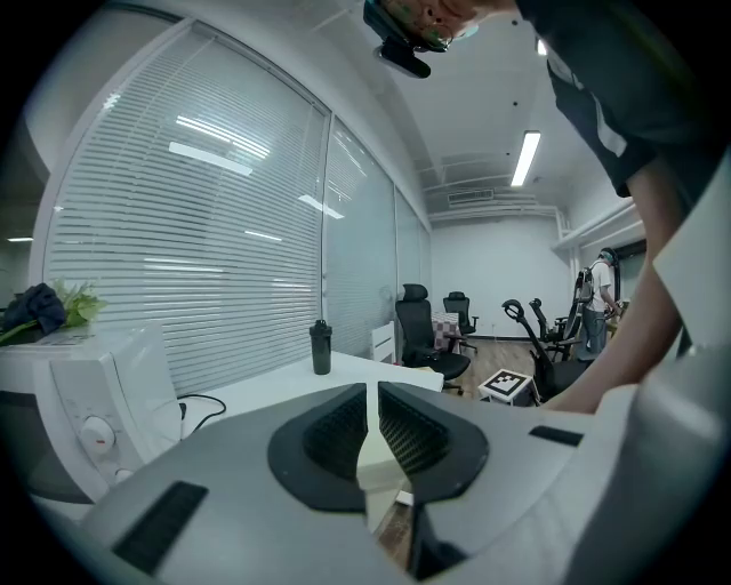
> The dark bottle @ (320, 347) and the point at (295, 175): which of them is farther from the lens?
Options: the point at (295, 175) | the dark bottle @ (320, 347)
the point at (295, 175)
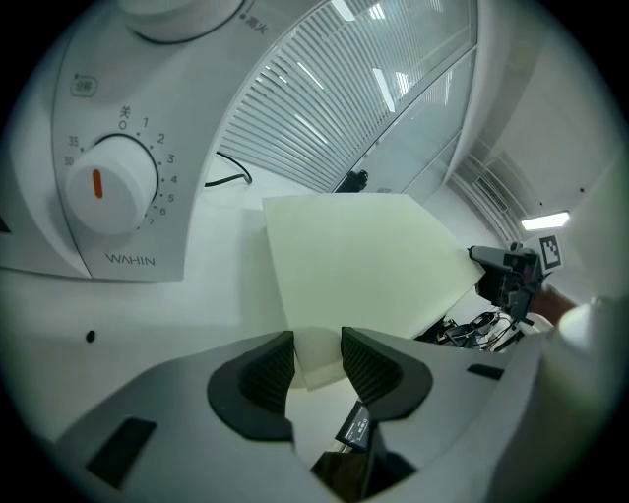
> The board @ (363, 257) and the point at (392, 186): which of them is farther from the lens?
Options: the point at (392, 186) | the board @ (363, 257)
the point at (392, 186)
